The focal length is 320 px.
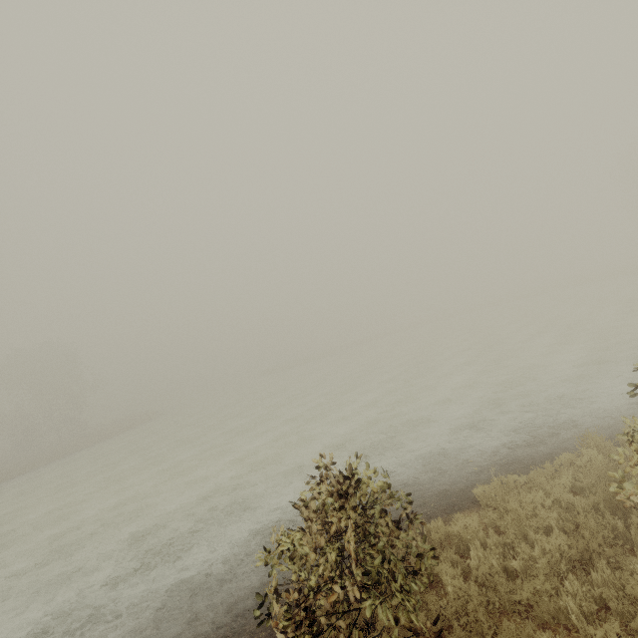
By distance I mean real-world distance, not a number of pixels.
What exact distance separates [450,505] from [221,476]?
34.5 ft

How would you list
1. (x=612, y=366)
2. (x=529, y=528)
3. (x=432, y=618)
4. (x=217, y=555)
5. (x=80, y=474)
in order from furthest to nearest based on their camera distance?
(x=80, y=474) → (x=612, y=366) → (x=217, y=555) → (x=529, y=528) → (x=432, y=618)

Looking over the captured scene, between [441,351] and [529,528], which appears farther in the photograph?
[441,351]

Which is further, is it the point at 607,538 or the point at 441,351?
the point at 441,351

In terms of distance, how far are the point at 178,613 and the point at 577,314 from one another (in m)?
34.1

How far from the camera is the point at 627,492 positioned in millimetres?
4887

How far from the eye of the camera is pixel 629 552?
187 inches

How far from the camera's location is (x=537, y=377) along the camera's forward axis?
46.7 feet

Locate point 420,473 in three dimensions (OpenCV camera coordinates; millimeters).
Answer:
(2820, 4293, 8891)

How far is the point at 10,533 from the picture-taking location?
14.9 meters

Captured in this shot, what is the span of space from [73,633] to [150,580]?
1537 mm

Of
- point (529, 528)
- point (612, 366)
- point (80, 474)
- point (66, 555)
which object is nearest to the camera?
point (529, 528)

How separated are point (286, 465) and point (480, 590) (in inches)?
360

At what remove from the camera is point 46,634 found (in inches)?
279

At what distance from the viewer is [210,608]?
6.26 m

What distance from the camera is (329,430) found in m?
16.1

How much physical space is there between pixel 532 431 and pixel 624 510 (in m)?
4.62

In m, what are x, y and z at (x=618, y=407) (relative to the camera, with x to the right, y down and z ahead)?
(8.63, 2.54, 9.20)

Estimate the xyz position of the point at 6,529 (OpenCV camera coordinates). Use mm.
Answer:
(-15361, 10363, 15680)

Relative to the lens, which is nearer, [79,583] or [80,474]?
[79,583]
